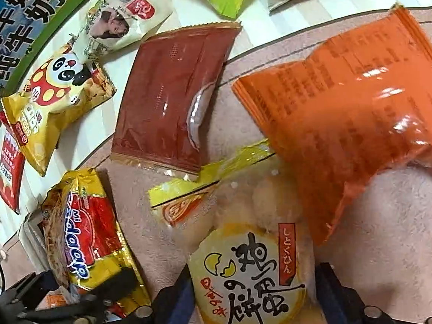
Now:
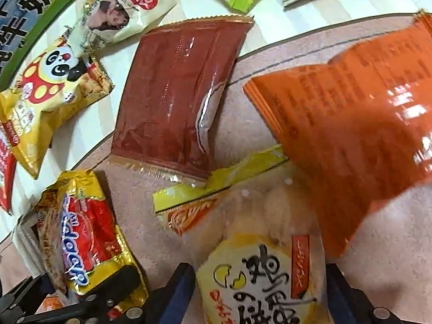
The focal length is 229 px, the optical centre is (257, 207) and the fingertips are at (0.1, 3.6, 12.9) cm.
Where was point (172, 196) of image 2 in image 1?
[167, 192]
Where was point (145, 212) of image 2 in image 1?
[144, 207]
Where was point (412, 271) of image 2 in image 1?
[402, 260]
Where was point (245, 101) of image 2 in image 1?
[234, 100]
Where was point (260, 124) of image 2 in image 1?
[248, 120]
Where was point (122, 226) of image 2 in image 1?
[122, 222]
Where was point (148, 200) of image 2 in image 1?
[146, 196]
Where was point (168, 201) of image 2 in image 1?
[163, 196]
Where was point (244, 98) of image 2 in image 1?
[233, 98]
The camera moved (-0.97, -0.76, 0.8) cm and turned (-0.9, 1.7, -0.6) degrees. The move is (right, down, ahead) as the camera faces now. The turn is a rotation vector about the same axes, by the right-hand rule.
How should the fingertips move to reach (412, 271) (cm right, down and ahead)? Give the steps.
Same point in image 1: (402, 260)
Lens distortion: too large to triangulate
Depth ≈ 10.9 cm
Right of the camera ≈ 9.2 cm
Down from the camera ≈ 3.7 cm
From the fingertips = (right, down, depth) − fingertips = (9.2, 3.7, 10.9) − (0.1, 3.6, 12.9) = (9.1, 0.1, -2.0) cm
Between the fingers? no
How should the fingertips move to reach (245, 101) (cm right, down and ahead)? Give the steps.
Same point in image 1: (234, 100)
Lens distortion: large, but it has little effect on this depth
With the camera's turn undone = (234, 100) rotated by (0.9, -1.7, 0.6) degrees = (228, 95)
Disparity in x = 228 − 245 = -17 px
Pixels from centre = 228 − 257 = -29 px
Depth = (focal length × move right − pixels from centre × move ahead) / disparity = (229 × (-0.97) − (-29) × 0.8) / (-17) = (-222.13 − (-23.2)) / (-17) = -198.93 / (-17) = 11.7 cm
Right of the camera ≈ -0.7 cm
Down from the camera ≈ -5.9 cm
From the fingertips = (right, down, depth) − fingertips = (-0.7, -5.9, 11.7) − (0.1, 3.6, 12.9) = (-0.8, -9.5, -1.2) cm
Between the fingers? no
